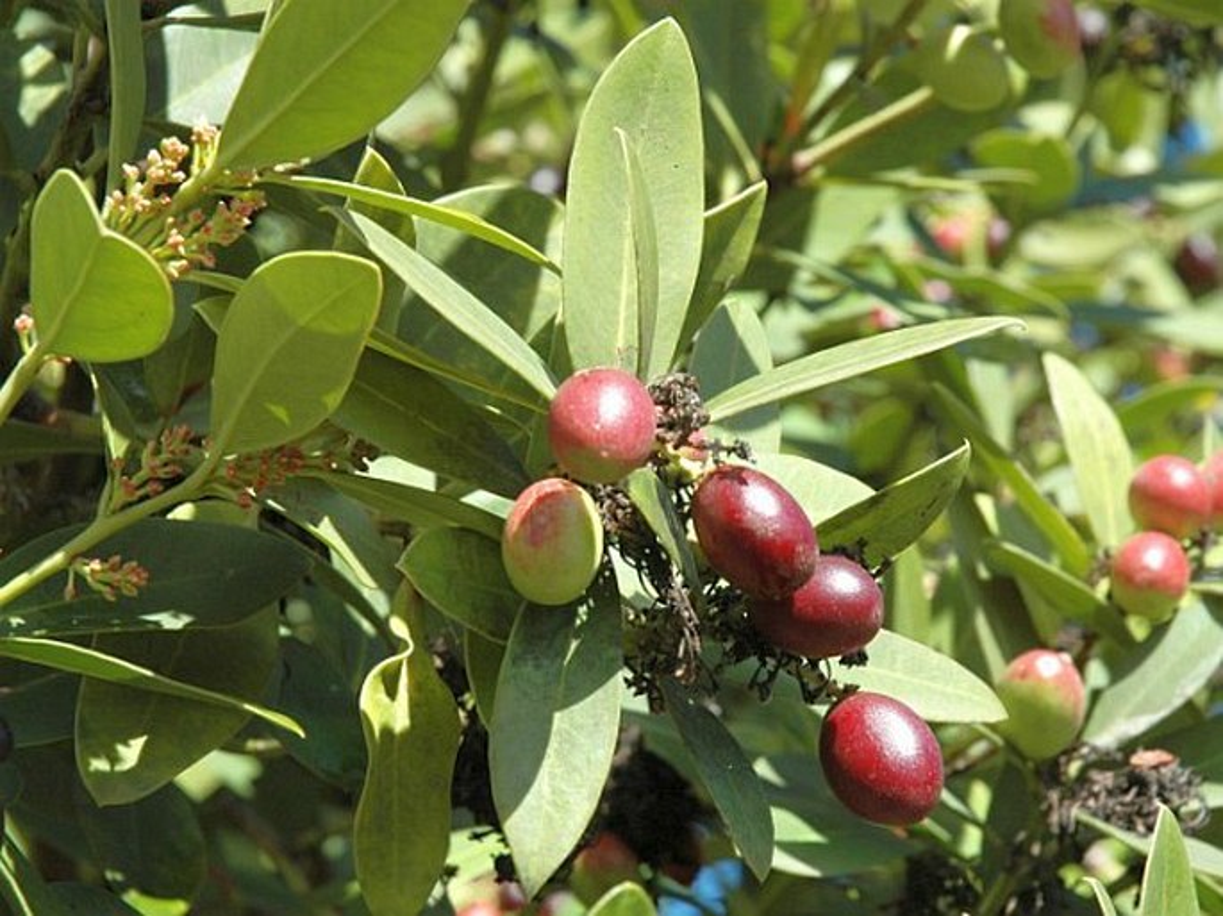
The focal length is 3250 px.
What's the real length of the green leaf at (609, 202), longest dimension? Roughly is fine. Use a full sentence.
The overall length of the green leaf at (609, 202) works out to 4 cm.
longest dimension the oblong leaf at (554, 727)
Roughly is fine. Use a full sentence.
Based on the photo, the length of the oblong leaf at (554, 727) is estimated at 4 cm.
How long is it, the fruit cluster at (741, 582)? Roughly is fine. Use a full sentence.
The maximum extent of the fruit cluster at (741, 582) is roughly 7 cm.
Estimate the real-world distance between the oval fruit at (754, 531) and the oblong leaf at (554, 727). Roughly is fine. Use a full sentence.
The oval fruit at (754, 531) and the oblong leaf at (554, 727) are 3 cm apart.
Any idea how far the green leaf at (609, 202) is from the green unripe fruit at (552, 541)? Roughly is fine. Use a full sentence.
A string stretched from the green leaf at (609, 202) to the green unripe fruit at (552, 541) would measure 5 cm.
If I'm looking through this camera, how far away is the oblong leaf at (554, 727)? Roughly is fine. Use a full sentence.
In this image, the depth of the oblong leaf at (554, 727) is roughly 39 cm.
